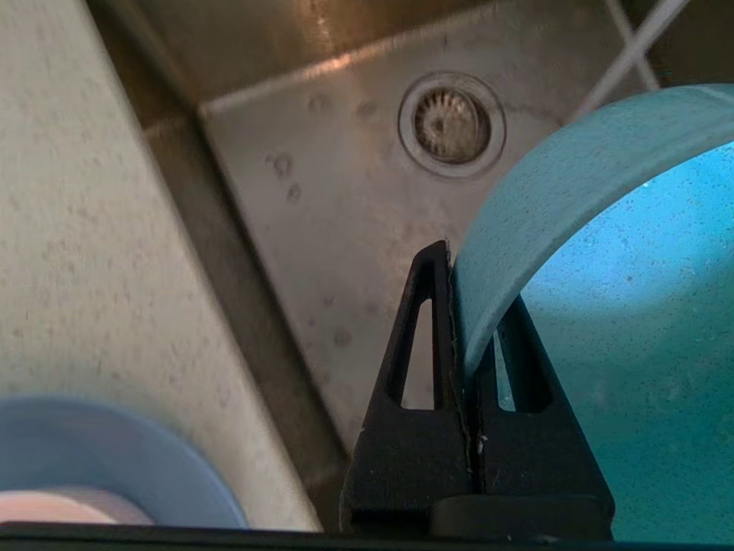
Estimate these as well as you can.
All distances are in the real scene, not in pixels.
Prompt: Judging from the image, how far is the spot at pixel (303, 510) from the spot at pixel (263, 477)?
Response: 27 mm

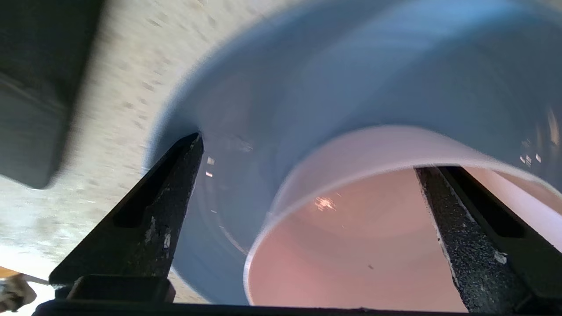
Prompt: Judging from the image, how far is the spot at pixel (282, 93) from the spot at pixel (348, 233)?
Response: 92 mm

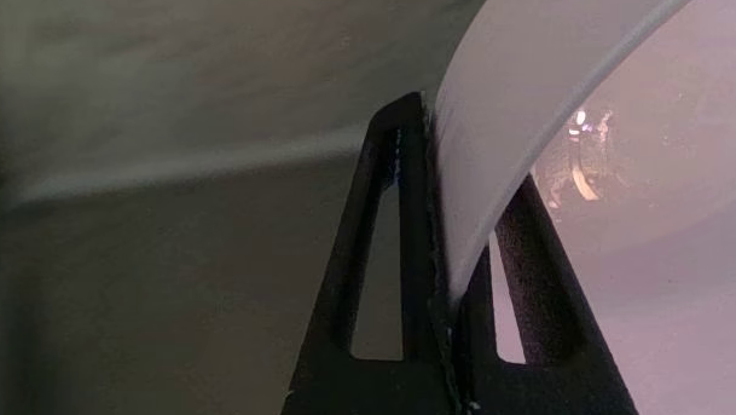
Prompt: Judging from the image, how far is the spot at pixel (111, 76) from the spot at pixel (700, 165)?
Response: 322 mm

